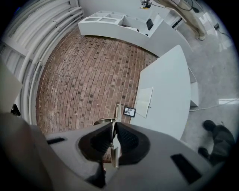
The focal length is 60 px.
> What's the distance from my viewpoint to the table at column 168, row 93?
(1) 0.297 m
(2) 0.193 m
1
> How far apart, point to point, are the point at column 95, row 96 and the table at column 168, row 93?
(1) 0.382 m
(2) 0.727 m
2
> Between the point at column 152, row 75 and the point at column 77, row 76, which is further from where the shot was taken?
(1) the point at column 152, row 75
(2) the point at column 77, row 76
2
